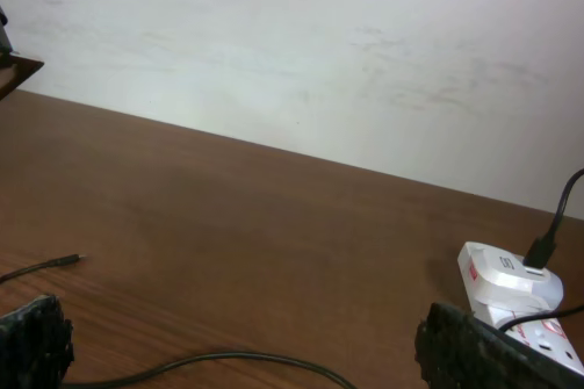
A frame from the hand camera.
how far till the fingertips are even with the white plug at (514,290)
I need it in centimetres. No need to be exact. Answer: The fingertips would come level with the white plug at (514,290) after a forward move of 18cm.
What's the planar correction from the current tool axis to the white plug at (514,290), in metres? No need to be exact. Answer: The sideways and vertical offset from the gripper's axis to the white plug at (514,290) is 0.22m right and 0.15m down.
